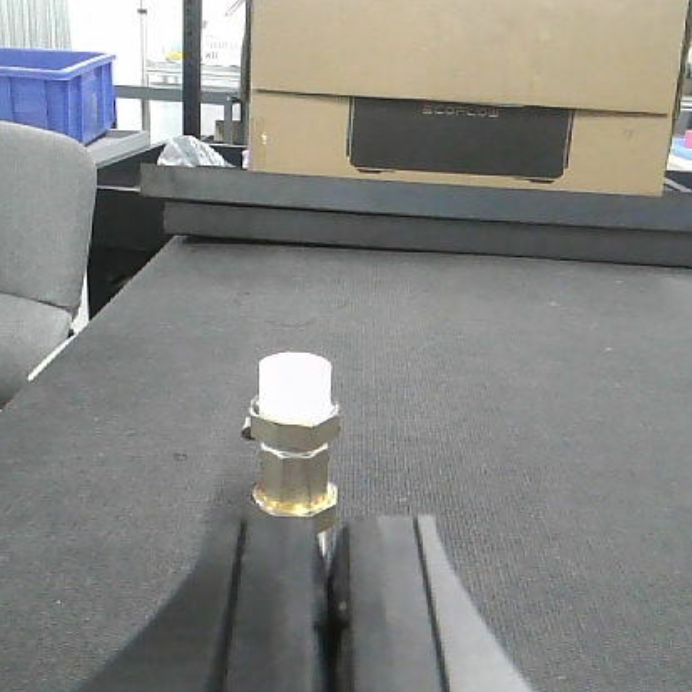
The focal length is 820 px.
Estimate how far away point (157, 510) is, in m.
0.423
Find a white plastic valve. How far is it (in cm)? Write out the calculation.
Position in the image: (293, 380)
Endpoints: (258, 389), (330, 389)
Apparent span = 330 - 258 = 72 px
True span ~ 3.2 cm
Distance = focal length * true span / apparent span = 820 * 3.2 / 72 = 36.4 cm
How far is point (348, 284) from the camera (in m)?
0.815
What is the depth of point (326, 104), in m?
0.913
